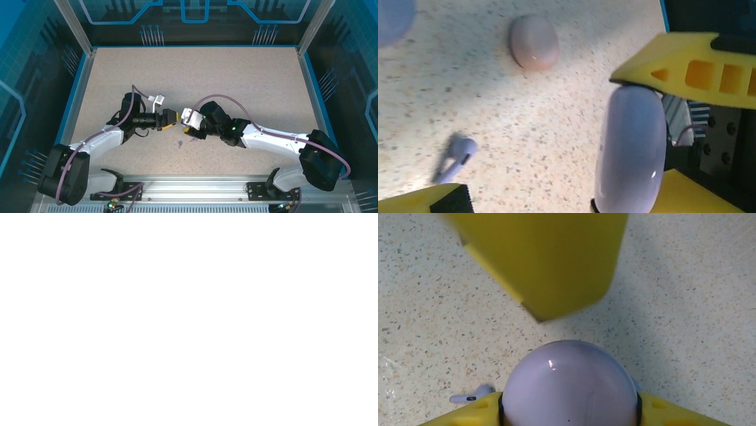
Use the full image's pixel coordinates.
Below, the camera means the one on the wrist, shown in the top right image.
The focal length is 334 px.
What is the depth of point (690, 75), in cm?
12.7
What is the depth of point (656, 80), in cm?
11.9
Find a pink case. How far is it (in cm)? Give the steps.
Location: (533, 42)
Edge pixels: (533, 15), (533, 71)
Apparent size = 71 - 15 = 56 px
Physical size ~ 4.6 cm
Distance from the camera = focal length * physical size / apparent size = 334 * 4.6 / 56 = 27.4 cm
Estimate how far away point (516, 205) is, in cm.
25.4
